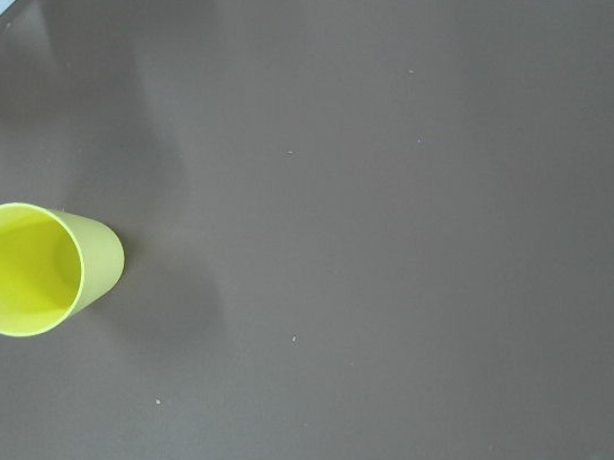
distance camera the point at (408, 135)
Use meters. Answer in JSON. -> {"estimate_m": 0.347}
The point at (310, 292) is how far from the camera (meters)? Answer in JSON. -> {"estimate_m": 0.344}
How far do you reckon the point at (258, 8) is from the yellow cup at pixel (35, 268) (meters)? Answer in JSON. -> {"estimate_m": 0.217}
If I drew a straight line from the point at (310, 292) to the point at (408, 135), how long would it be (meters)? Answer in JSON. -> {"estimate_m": 0.123}
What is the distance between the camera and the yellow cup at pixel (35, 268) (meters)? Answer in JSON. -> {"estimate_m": 0.326}
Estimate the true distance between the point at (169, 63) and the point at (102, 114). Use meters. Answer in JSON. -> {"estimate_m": 0.055}
